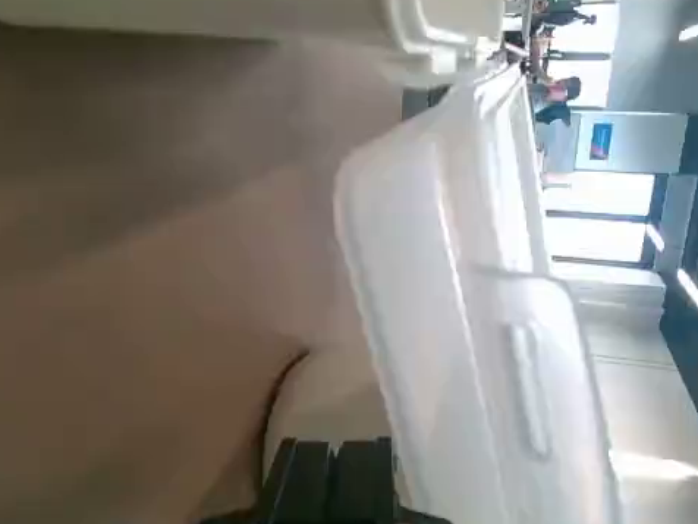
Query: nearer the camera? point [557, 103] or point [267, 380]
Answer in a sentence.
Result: Of point [267, 380] and point [557, 103], the one nearer the lens is point [267, 380].
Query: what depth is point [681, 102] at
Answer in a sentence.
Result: The distance from the camera to point [681, 102] comes out to 247.7 inches.
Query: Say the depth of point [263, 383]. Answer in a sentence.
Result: The depth of point [263, 383] is 12.1 inches.
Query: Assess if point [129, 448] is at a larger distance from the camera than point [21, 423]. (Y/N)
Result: Y
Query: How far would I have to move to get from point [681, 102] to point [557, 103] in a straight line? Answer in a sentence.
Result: The real-world distance between point [681, 102] and point [557, 103] is approximately 117.0 inches.
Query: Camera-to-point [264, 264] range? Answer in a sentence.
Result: Point [264, 264] is at a depth of 11.8 inches.
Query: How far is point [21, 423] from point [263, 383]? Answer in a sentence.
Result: The distance from point [21, 423] to point [263, 383] is 6.2 inches.
